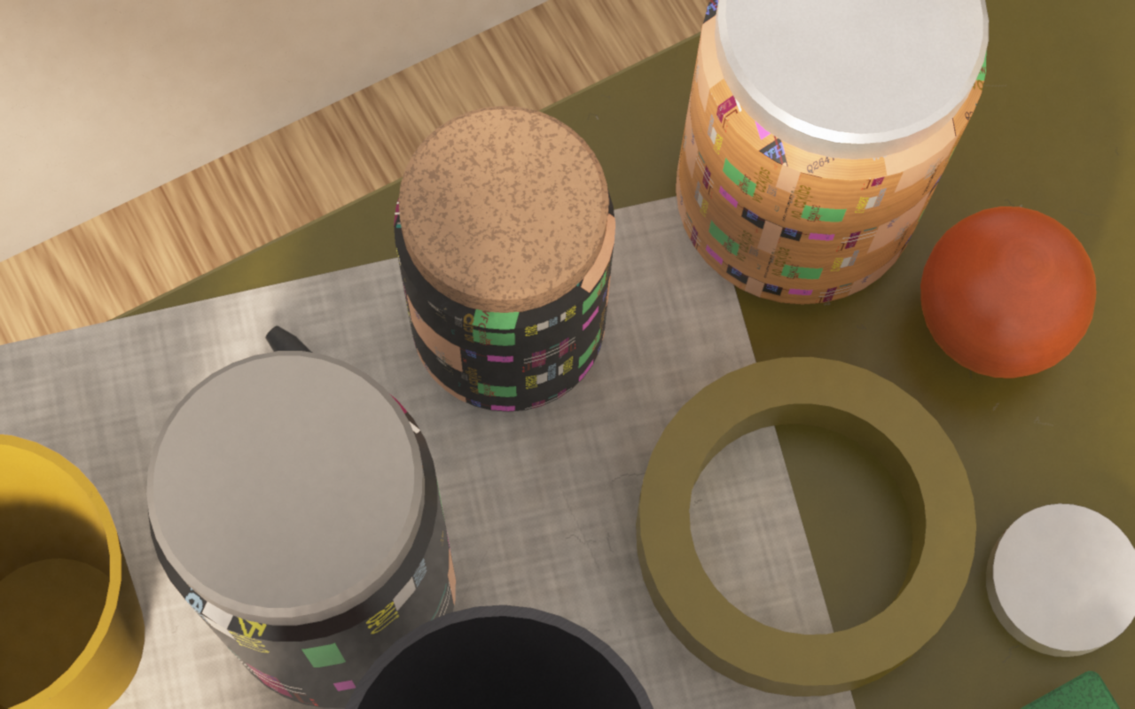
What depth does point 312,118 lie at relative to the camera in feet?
4.64

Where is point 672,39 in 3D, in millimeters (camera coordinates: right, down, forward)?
(78, -235, 1438)

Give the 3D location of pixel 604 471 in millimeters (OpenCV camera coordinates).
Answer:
(12, 39, 648)

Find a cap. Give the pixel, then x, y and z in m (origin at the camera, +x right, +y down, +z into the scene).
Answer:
(1062, 580), at (0.161, 0.073, 0.627)

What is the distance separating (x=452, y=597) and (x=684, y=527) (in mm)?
77

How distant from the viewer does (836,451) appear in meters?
0.65

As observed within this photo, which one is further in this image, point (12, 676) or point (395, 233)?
point (12, 676)

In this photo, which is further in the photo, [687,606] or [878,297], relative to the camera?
[878,297]

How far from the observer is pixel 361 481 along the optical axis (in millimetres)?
492

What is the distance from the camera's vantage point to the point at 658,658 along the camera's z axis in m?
0.63

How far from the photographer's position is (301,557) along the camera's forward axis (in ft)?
1.59

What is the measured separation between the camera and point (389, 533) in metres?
0.49

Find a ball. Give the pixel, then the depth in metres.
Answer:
(1008,292), 0.612 metres

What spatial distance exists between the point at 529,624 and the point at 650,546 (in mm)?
100

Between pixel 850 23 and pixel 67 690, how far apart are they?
28.9 centimetres

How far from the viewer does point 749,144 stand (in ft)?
1.85

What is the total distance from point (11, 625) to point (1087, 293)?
363 millimetres

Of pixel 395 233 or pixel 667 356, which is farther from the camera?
pixel 667 356

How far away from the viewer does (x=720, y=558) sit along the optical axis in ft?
2.10
